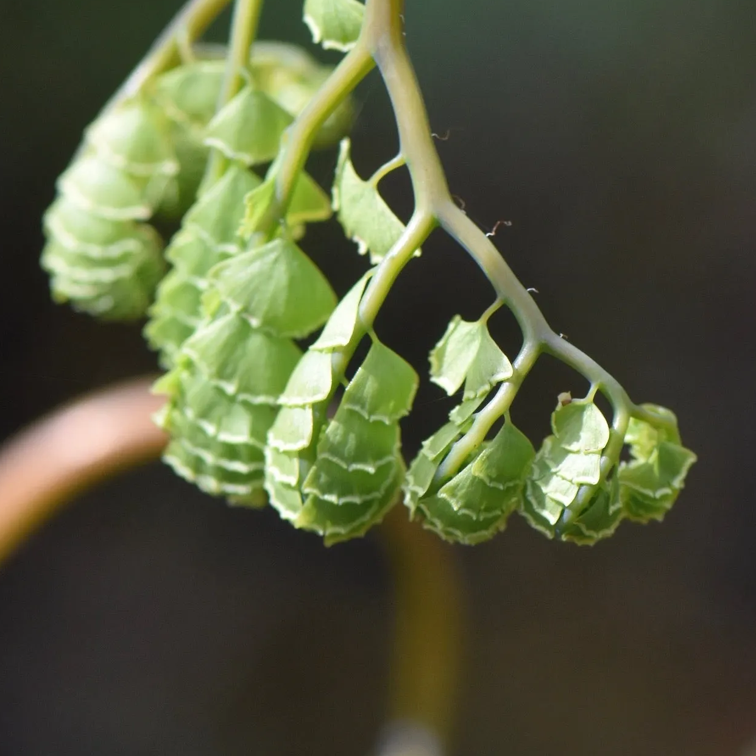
What depth does the camera see the unfurling fern frond at (345, 376) at (inches)? Digits only.
Answer:
3.8
